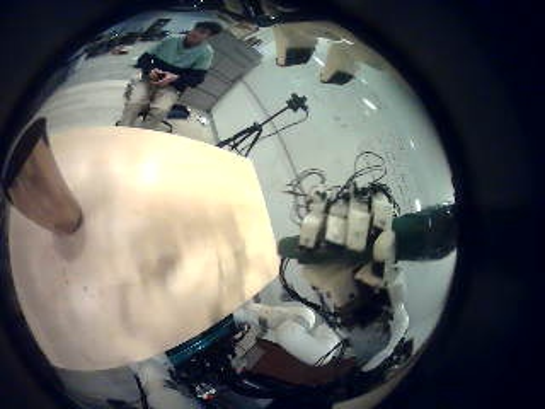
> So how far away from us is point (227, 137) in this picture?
1496 millimeters
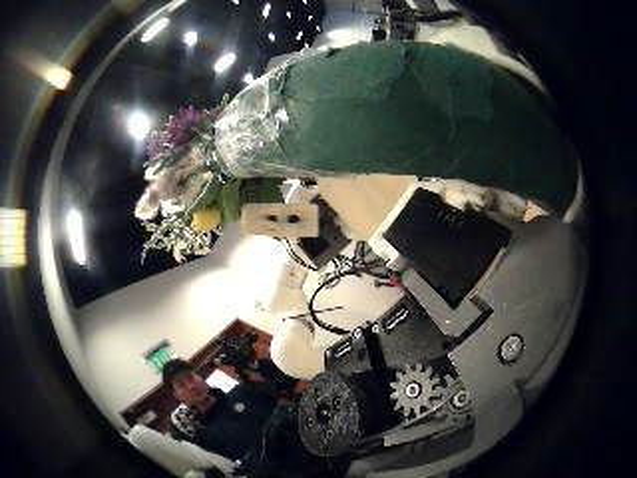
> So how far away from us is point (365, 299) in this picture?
1882 millimeters
